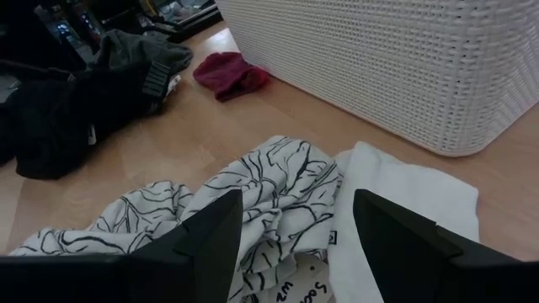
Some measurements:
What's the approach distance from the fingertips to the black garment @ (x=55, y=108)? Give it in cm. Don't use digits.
Twenty-three centimetres.

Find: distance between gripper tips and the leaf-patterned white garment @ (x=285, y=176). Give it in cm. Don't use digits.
Six centimetres.

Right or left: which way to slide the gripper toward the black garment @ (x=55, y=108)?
Left.

